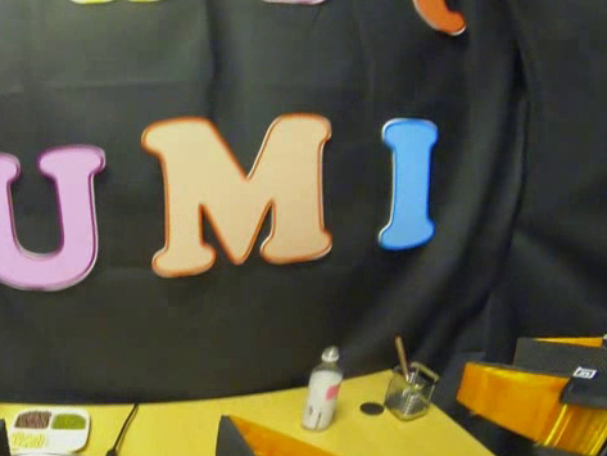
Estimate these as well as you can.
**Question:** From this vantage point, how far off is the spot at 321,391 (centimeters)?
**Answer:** About 69.2 cm.

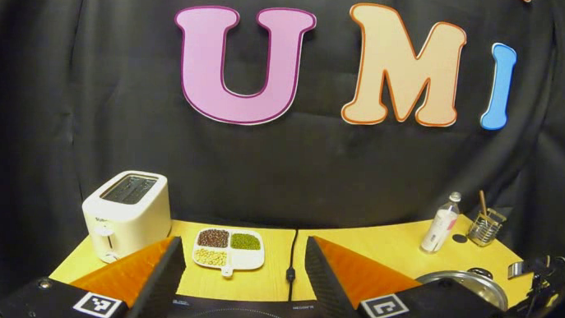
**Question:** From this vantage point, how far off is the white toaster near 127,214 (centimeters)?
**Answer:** About 38.8 cm.

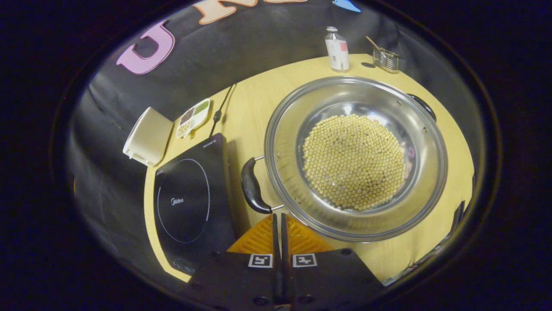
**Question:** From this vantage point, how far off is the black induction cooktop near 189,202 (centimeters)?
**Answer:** About 21.2 cm.

